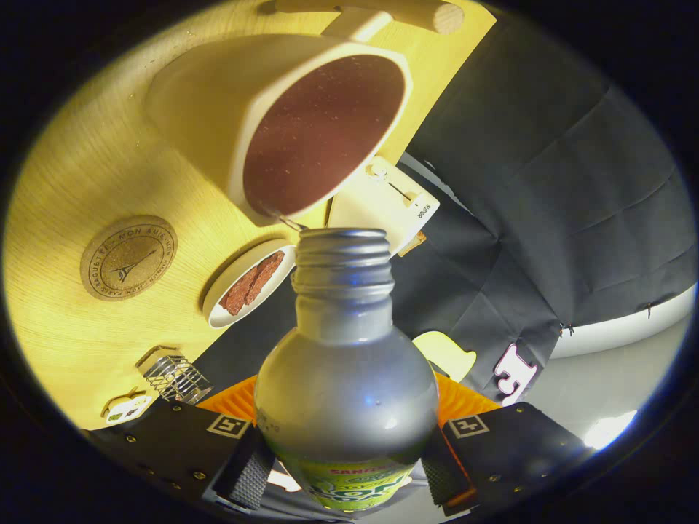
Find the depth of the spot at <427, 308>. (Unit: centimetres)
74.8 centimetres
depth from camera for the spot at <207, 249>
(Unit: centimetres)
22.1 centimetres
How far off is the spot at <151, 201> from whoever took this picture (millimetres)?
116 millimetres
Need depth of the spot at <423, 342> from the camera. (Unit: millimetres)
710 millimetres
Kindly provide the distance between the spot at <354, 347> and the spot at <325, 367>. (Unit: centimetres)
1.2 centimetres
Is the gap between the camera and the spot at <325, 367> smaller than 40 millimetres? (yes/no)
No
